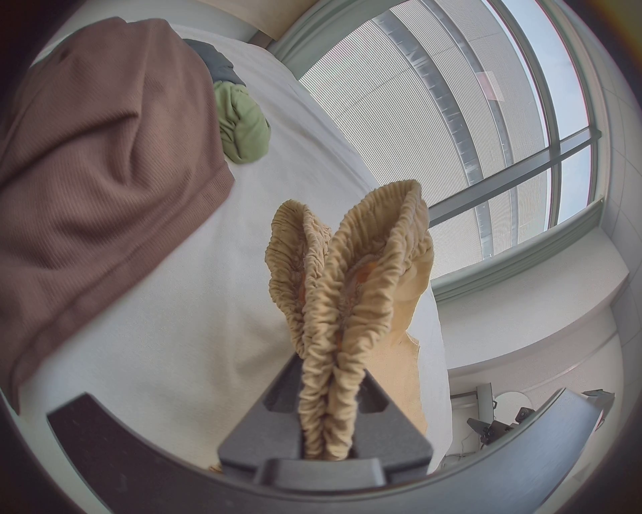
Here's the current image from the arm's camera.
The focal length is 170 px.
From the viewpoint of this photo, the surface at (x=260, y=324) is 14.0 cm away.
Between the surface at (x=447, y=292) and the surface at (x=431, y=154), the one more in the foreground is the surface at (x=431, y=154).
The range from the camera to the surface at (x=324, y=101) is 83.6 cm.
